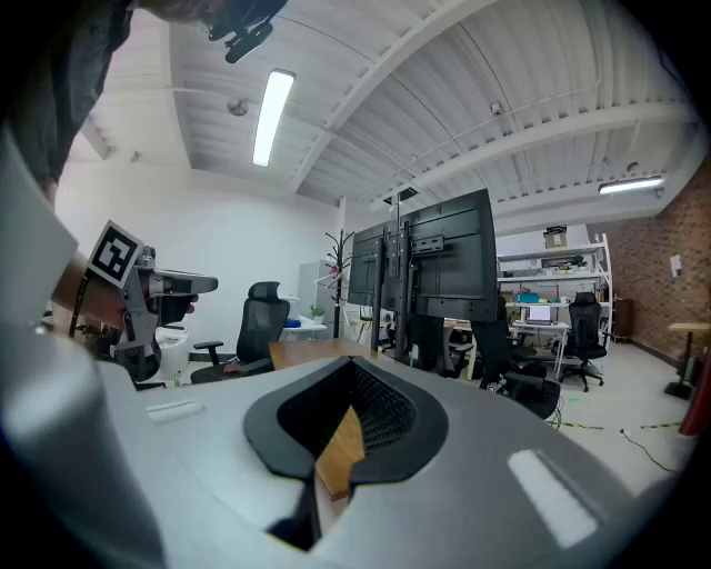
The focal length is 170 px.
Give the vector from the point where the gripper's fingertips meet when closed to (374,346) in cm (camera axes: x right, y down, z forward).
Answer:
(12.8, 36.4, 89.1)

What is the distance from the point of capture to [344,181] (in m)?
2.52

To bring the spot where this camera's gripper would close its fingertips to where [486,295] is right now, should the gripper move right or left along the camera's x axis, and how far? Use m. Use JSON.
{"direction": "right", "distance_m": 0.585}

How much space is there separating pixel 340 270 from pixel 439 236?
0.97m

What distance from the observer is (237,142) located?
57.59 inches

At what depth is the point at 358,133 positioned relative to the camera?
1.55 m

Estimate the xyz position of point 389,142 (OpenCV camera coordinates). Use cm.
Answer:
(40.4, -163.1, 164.8)

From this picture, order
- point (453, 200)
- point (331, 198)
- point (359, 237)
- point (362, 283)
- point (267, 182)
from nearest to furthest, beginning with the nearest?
point (453, 200) → point (362, 283) → point (359, 237) → point (267, 182) → point (331, 198)

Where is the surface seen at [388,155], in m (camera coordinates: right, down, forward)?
(0.420, -1.597, 1.835)

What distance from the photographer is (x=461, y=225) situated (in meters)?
0.75

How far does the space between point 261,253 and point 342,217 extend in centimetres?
147.4

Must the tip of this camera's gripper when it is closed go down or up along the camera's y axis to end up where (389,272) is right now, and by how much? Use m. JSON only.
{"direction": "up", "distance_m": 0.094}

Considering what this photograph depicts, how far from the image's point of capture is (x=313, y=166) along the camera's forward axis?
2128 mm

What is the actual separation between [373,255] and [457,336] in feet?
10.41

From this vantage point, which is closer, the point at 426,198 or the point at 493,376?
the point at 493,376

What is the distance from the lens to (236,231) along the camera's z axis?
199.4 cm

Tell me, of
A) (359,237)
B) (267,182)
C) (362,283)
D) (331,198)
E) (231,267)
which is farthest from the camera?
(331,198)

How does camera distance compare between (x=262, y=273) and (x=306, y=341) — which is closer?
(x=306, y=341)

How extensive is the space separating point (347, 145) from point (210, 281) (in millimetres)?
2279

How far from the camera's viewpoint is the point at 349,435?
1.049ft

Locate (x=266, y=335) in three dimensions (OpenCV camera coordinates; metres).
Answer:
(-0.661, 0.412, 1.117)

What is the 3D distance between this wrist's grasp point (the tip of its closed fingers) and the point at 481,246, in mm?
846

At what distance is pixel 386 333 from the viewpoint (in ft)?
11.08

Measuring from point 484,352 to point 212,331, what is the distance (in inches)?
111.36

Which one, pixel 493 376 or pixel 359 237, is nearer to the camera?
pixel 493 376

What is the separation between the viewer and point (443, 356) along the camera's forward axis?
1147 millimetres

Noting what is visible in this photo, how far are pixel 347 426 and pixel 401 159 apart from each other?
2.59 m
